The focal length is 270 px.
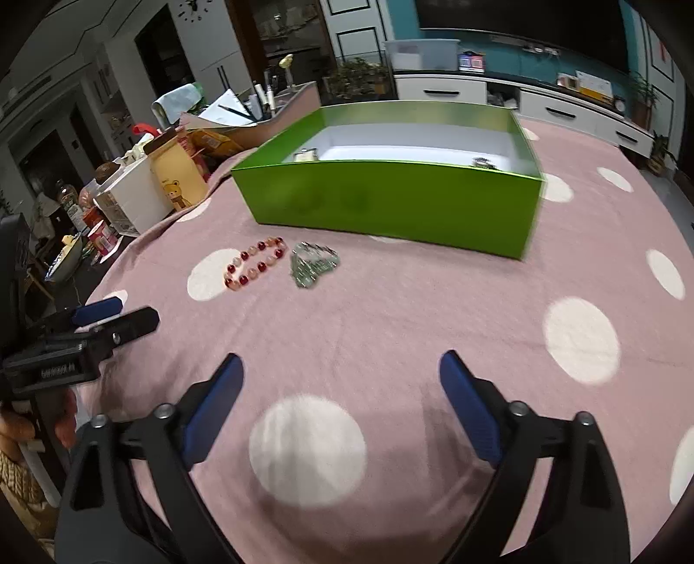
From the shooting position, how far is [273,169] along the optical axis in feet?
0.708

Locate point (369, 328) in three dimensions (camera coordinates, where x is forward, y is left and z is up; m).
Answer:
(0.176, -0.018, -0.031)

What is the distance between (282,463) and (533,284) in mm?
211

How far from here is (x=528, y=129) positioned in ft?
1.152

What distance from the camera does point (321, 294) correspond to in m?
0.204

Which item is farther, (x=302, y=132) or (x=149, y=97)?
(x=149, y=97)

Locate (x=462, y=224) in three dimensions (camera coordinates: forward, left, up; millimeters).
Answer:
(183, -90, 43)

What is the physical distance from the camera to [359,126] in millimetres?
347

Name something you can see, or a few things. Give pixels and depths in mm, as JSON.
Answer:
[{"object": "green box", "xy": [390, 204], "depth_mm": 198}]

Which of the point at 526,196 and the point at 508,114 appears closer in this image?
the point at 526,196

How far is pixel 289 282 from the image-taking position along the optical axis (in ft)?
0.723

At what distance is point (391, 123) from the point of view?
0.324 m

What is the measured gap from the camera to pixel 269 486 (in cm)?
11.7

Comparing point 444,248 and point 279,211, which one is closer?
point 444,248

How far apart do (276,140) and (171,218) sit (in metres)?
0.217

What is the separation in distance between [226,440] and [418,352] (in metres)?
0.138

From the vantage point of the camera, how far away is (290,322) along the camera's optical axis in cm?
19.3

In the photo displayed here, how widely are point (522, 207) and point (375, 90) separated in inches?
78.04
